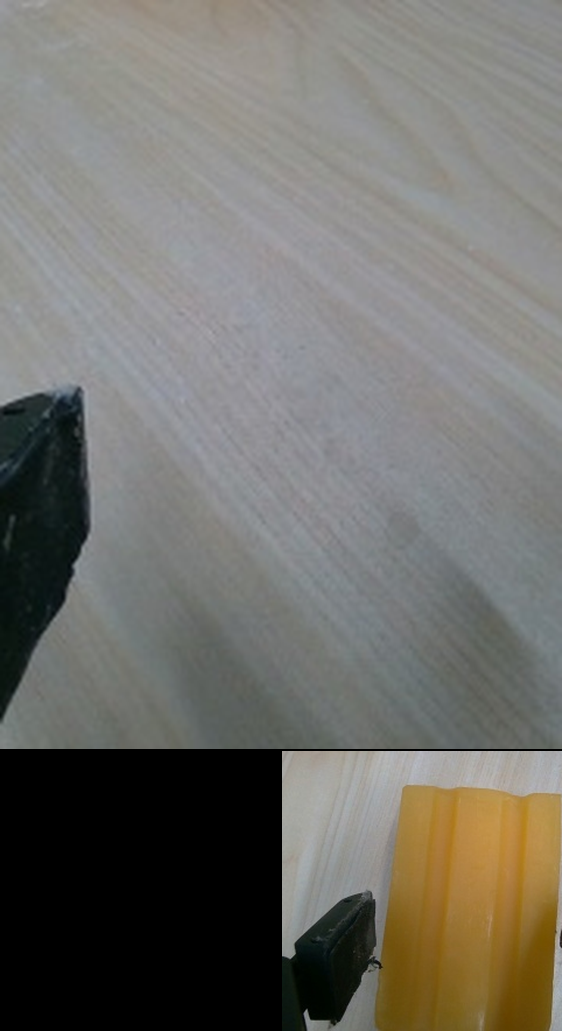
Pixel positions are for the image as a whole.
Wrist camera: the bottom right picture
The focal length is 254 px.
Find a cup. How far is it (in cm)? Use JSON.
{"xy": [470, 908], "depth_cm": 10.5}
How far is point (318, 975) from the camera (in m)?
0.07
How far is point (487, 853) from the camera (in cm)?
10.7
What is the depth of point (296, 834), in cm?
14.7
